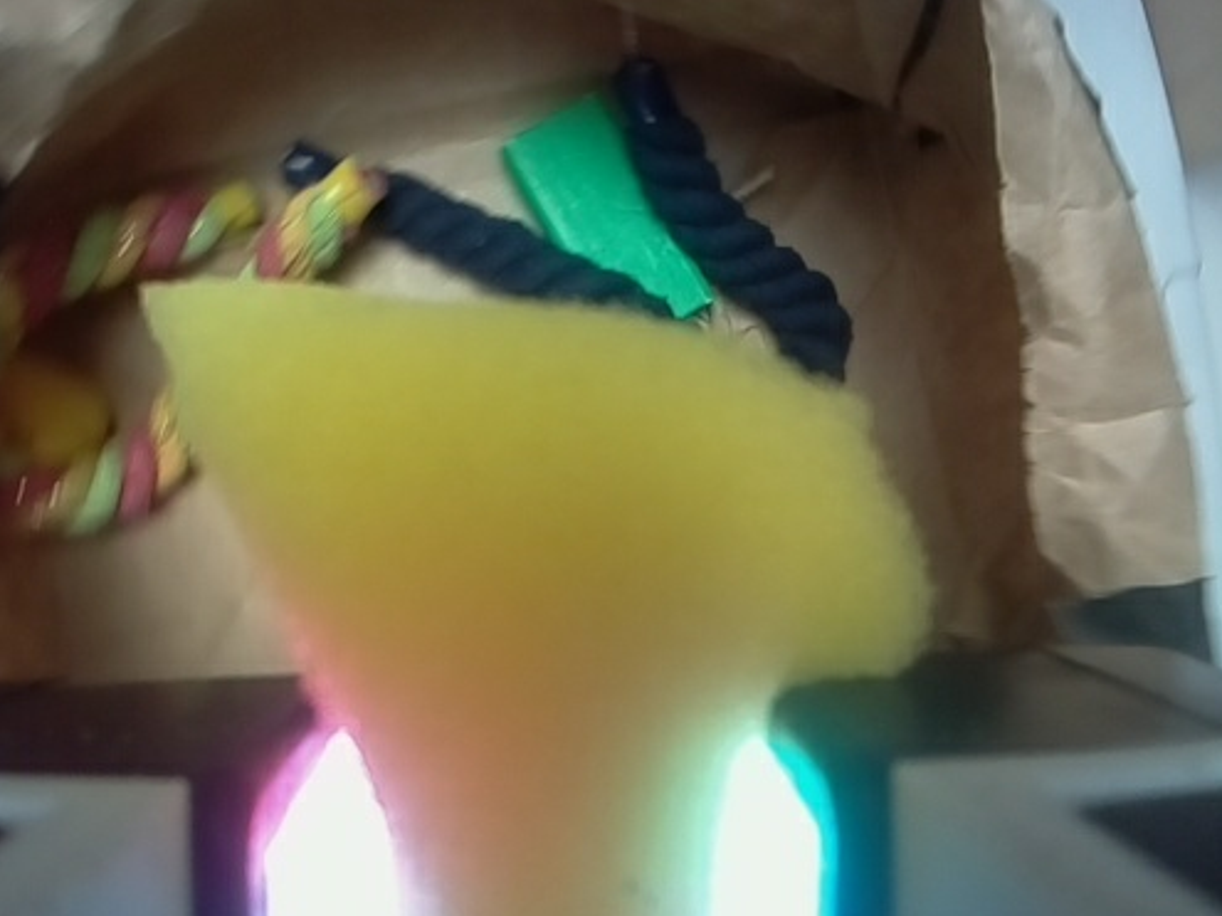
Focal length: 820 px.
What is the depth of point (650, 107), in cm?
17.9
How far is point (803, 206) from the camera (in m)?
0.186
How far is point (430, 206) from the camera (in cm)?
18.3
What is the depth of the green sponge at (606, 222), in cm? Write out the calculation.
Actual span ≈ 4.5 cm
Endpoints: (548, 116), (642, 289)
Apparent span = sqrt((642 - 548)^2 + (289 - 116)^2) = 197 px
Depth = focal length * actual span / apparent span = 820 * 4.5 / 197 = 18.7 cm
